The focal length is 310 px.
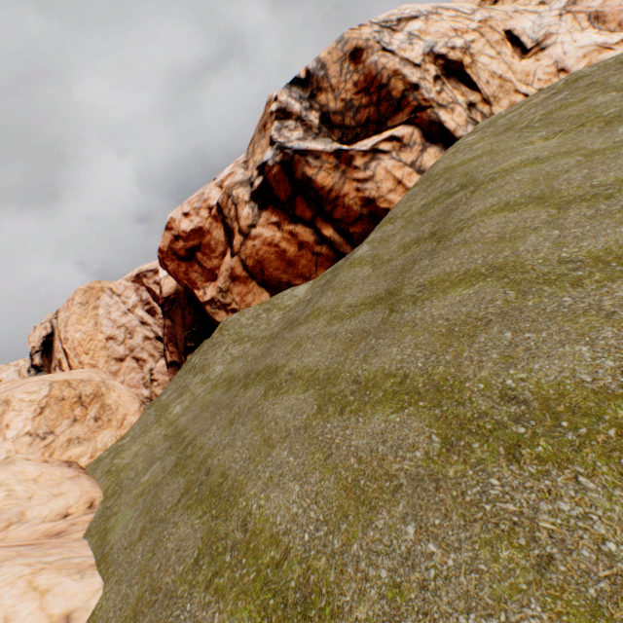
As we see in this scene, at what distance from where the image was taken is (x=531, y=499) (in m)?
2.76

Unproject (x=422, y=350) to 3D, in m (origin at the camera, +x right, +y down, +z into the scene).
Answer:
(2.03, 0.72, 5.66)

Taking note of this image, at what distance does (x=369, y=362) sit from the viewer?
661 centimetres

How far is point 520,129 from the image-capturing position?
13906 mm

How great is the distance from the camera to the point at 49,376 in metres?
28.6

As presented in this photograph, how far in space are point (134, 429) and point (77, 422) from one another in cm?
521

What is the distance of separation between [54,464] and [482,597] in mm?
20021

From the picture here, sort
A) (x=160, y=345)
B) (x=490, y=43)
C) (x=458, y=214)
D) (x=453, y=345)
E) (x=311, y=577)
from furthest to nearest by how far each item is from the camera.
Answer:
(x=160, y=345) → (x=490, y=43) → (x=458, y=214) → (x=453, y=345) → (x=311, y=577)

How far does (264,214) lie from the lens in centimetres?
2269

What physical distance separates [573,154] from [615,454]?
32.0 ft

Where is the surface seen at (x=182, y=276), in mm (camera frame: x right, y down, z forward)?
(-12131, -3250, 29297)

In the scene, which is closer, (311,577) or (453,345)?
(311,577)

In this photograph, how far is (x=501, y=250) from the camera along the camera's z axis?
6781 mm

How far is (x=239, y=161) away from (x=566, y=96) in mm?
22697

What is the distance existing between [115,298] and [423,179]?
58889mm

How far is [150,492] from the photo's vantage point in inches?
383

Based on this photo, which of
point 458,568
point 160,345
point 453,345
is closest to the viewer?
point 458,568

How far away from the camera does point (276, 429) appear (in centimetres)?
677

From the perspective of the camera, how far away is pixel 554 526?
2506mm

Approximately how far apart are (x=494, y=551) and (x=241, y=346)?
59.5ft

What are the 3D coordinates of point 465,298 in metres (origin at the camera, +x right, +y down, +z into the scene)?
(3.03, -0.26, 6.12)

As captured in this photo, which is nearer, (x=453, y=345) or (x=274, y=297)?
(x=453, y=345)

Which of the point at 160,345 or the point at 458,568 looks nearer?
the point at 458,568
